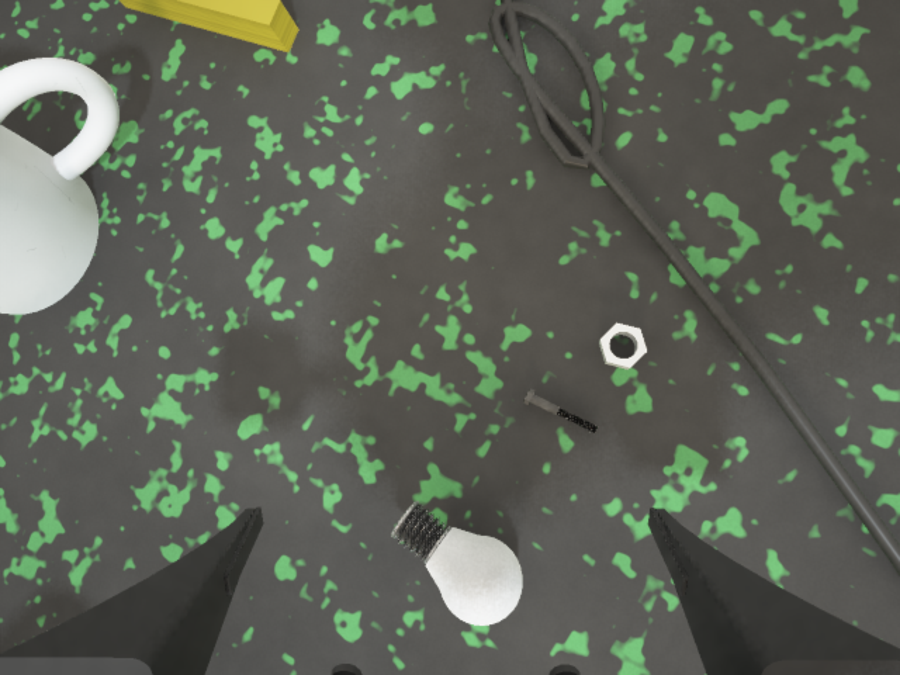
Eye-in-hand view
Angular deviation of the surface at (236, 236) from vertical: 90°
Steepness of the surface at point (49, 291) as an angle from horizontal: 84°
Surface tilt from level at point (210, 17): 90°
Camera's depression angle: 77°
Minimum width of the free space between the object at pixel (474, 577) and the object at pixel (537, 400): 4.2 centimeters
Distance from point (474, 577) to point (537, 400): 5.8 centimeters
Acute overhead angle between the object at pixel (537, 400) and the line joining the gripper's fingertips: 27°
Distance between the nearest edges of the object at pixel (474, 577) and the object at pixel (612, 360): 6.5 centimeters
